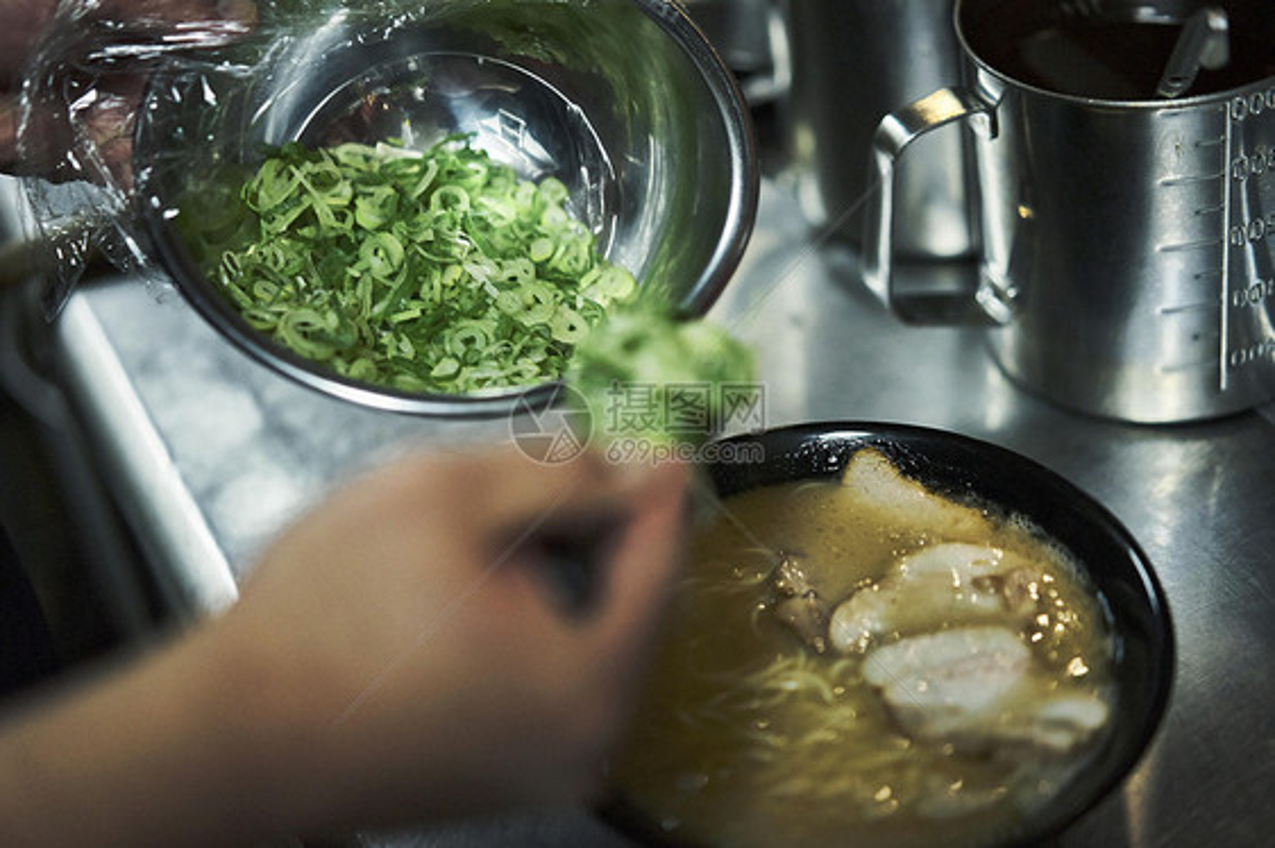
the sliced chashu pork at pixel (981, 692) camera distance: 73.8 cm
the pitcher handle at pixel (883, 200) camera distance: 86.9 cm
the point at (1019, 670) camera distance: 74.4 cm
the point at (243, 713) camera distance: 65.8 cm
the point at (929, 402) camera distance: 91.9 cm
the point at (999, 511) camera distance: 79.3 cm
